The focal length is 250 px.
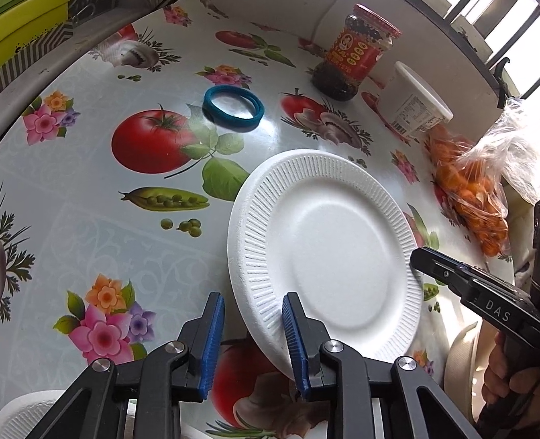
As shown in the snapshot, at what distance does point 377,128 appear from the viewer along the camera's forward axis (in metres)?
0.309

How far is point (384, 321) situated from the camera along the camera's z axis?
0.509 feet

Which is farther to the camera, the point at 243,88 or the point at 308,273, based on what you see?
the point at 243,88

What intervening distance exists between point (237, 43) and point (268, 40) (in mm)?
77

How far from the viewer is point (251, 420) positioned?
10.7 centimetres

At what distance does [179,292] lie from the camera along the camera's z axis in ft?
0.417

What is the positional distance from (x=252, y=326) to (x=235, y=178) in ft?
0.340

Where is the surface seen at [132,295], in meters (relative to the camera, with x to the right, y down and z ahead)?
(-0.075, 0.041, 0.116)

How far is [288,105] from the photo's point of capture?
24.6 cm

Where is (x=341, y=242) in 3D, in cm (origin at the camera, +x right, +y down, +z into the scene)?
(5.2, 1.6, 17.5)

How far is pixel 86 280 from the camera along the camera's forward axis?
0.354 ft

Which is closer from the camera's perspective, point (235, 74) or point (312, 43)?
point (235, 74)

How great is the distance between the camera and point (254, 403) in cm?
11.3

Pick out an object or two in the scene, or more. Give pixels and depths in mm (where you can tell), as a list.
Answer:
- white foam plate (329,245): 170 mm
- teal hair band (233,107)
- red-labelled sauce jar (353,60): 243 mm
- white lidded tub (417,105): 274 mm

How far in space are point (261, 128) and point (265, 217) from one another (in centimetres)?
10.0

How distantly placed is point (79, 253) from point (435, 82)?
606mm

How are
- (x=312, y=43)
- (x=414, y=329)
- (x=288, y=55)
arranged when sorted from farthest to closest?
(x=312, y=43), (x=288, y=55), (x=414, y=329)

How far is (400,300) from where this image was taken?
165mm
